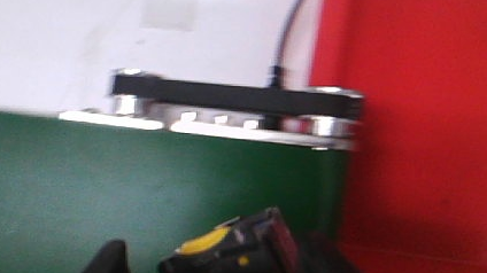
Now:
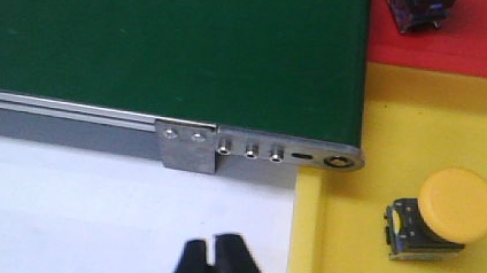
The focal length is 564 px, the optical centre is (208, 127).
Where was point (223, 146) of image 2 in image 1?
out of view
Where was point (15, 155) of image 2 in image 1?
out of view
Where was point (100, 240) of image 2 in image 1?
out of view
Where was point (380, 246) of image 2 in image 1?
out of view
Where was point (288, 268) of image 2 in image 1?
out of view
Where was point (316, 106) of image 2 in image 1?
out of view
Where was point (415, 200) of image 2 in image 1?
out of view
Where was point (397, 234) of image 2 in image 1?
out of view
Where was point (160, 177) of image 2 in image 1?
out of view
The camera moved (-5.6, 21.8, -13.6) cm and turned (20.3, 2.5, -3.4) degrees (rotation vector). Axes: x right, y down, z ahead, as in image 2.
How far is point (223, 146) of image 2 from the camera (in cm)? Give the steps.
Match in image 1: out of view, so can't triangulate
Depth by eye ≈ 31.1 cm
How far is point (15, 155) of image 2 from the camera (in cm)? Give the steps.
Match in image 1: out of view, so can't triangulate
Depth by eye ≈ 36.9 cm
